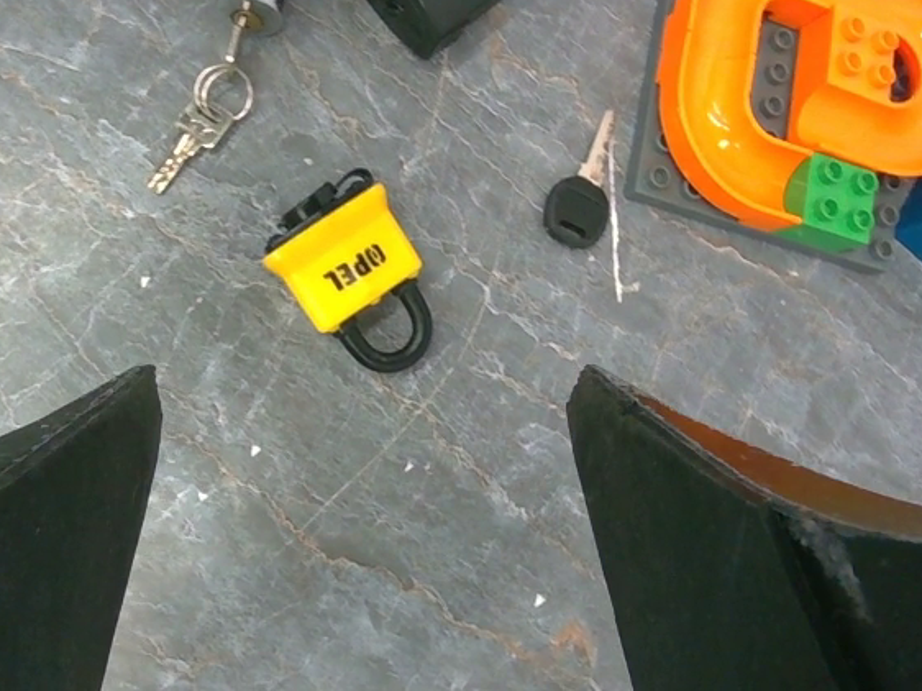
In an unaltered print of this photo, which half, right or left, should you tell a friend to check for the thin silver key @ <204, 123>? Left.
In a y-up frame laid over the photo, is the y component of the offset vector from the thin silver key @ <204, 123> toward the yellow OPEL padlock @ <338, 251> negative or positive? Negative.
